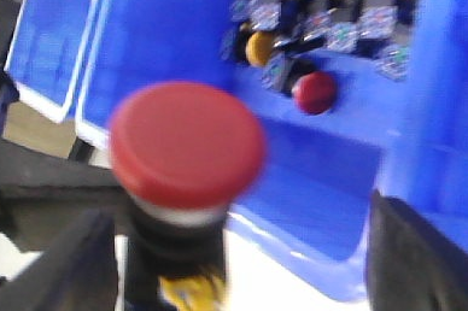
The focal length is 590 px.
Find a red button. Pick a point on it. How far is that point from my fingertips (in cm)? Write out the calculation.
Where the fingertips would meet: at (244, 248), depth ~ 11.7 cm
Red button: at (186, 141), depth ~ 13.7 cm
Forward = object depth - fingertip depth = 13.7 - 11.7 = 2.0 cm
Right of the fingertips ~ -1.3 cm
Down from the fingertips ~ -1.9 cm
Total distance = sqrt(forward**2 + right**2 + down**2) = sqrt(2.0**2 + (-1.3)**2 + (-1.9)**2) = 3.0 cm
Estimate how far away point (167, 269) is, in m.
0.15
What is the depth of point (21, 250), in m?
0.21
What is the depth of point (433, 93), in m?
0.22
